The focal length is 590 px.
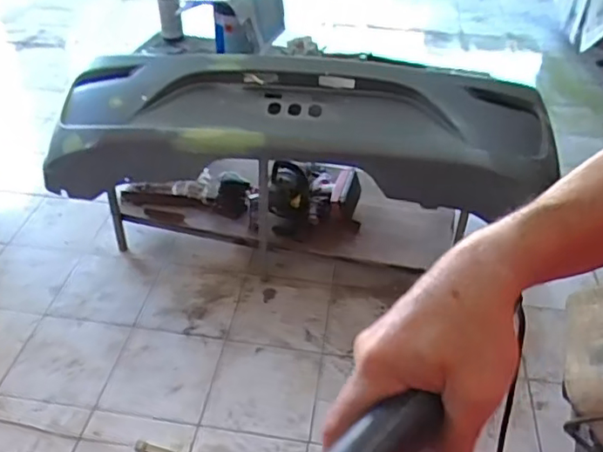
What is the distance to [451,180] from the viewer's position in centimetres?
157.4

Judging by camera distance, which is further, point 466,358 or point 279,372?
point 279,372

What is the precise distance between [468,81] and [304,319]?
0.86m

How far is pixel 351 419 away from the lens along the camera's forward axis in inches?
12.82

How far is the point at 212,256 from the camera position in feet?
6.64

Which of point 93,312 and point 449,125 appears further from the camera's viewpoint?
point 93,312

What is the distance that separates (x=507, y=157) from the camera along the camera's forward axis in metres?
1.55

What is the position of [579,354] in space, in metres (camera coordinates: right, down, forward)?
(0.600, 0.278, 1.302)

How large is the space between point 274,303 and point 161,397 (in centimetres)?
46.6

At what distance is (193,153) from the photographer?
1604 millimetres

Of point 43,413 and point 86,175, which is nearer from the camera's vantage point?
point 43,413

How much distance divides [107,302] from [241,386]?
0.56 metres

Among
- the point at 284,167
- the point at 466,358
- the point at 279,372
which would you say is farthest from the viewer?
the point at 284,167

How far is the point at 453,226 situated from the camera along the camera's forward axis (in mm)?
1790

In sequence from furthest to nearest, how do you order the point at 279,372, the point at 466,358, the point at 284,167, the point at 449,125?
the point at 284,167
the point at 279,372
the point at 449,125
the point at 466,358

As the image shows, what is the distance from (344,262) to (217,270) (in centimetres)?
45.8

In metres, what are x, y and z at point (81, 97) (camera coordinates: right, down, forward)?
(-0.633, -0.370, 1.675)

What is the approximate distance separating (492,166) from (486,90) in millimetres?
246

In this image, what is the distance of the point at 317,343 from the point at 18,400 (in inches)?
33.58

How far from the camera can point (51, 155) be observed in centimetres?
171.5

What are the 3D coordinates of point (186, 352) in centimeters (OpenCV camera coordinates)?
(-33.3, 36.5, 171.6)

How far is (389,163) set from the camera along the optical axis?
1.53 meters

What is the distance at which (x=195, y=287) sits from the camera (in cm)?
198.1
